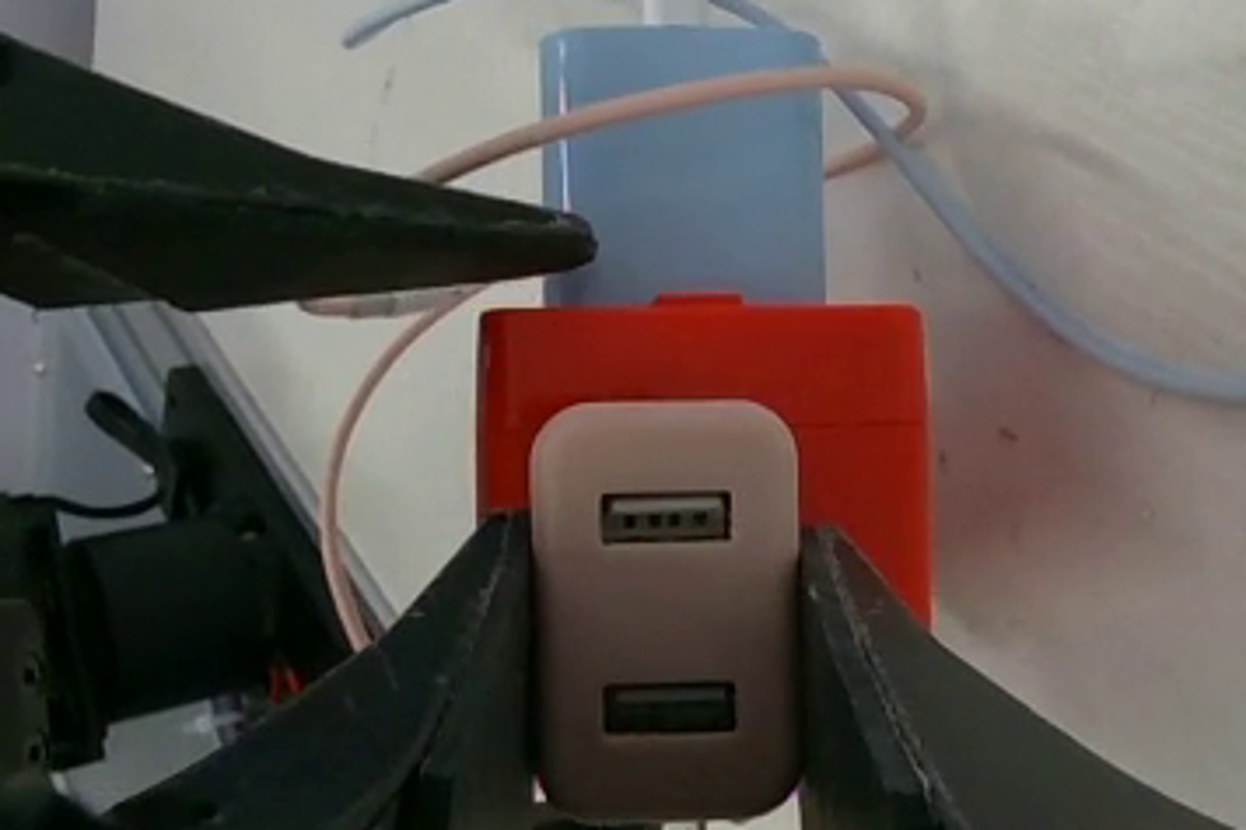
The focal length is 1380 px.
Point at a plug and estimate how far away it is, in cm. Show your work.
Pixel: (663, 499)
Endpoints: (663, 405), (670, 818)
Span in pixels = √((670 - 663)² + (818 - 405)²) = 413 px
True span ≈ 3.9 cm
Distance from the camera = focal length × true span / span in pixels = 1380 × 3.9 / 413 = 13.0 cm
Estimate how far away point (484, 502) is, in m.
0.174
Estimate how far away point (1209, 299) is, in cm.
19.9
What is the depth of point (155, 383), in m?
0.563
